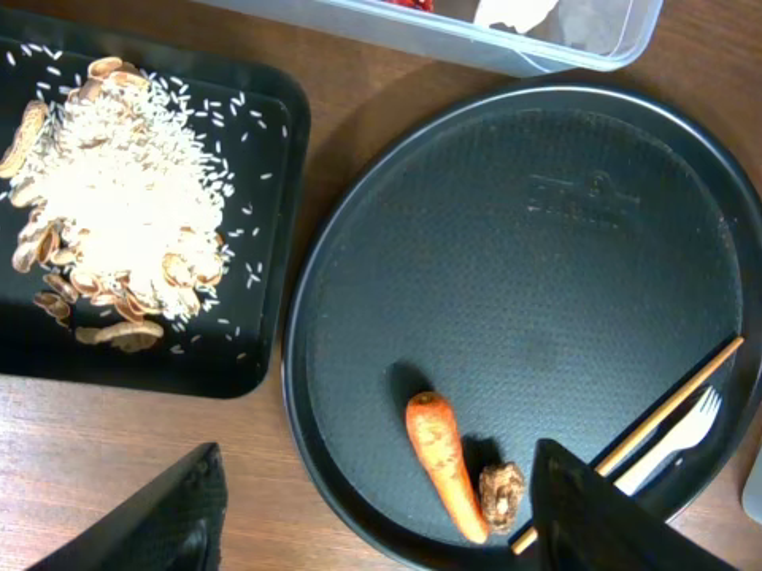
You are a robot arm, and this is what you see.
Taken left-right from the claw, the black tray located at (542, 262) is located 10.9 cm to the right.
The remaining forward travel before the fingers are even with the black tray located at (542, 262) is 25.5 cm.
